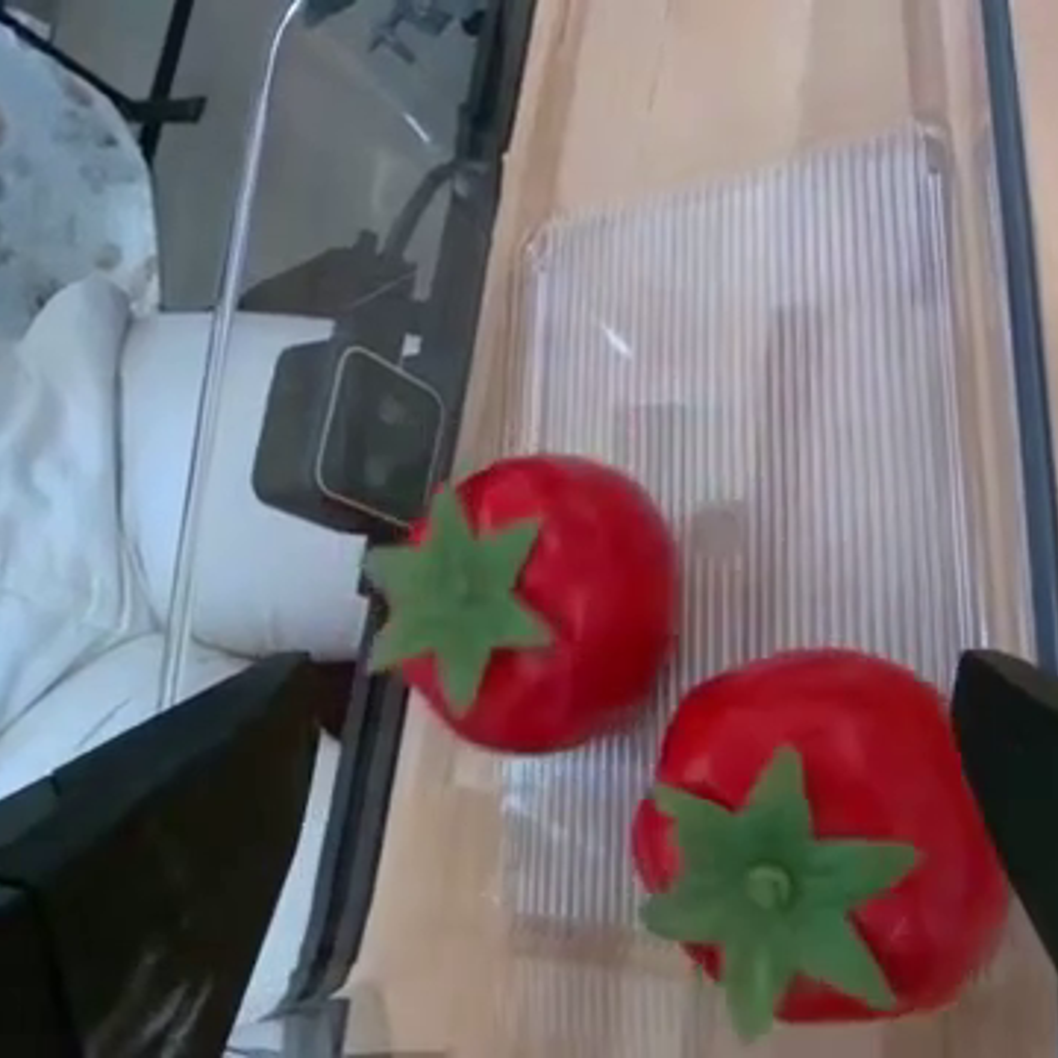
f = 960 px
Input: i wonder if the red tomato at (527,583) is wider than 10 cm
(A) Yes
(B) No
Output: (B)
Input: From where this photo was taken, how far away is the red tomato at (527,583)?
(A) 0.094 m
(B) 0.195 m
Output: (B)
